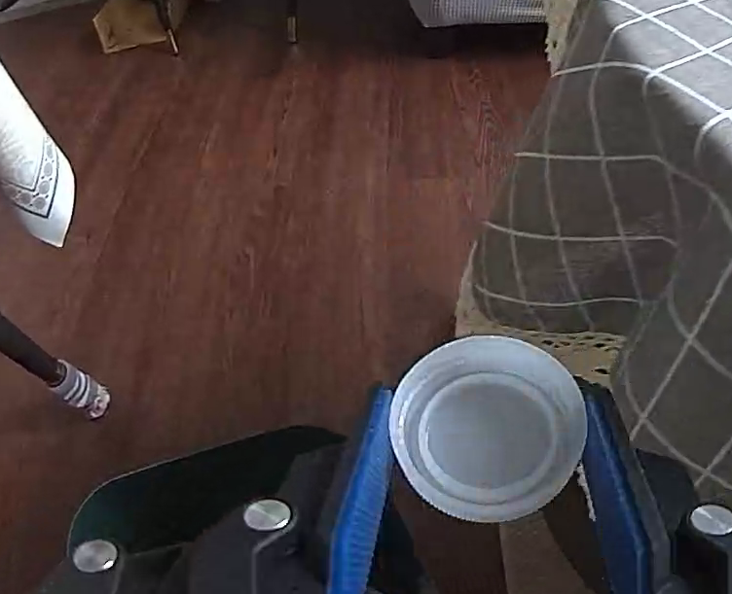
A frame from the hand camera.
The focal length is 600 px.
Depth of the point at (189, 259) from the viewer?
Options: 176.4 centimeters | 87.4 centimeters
87.4 centimeters
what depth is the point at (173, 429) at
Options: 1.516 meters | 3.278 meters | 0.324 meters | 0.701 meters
0.701 meters
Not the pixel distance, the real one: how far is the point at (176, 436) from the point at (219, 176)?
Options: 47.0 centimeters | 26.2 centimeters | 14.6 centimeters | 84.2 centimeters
47.0 centimeters
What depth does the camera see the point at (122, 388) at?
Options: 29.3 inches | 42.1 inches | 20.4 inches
29.3 inches
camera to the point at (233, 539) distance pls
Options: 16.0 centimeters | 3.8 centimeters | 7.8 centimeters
7.8 centimeters
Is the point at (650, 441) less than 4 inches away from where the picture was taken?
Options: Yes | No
No
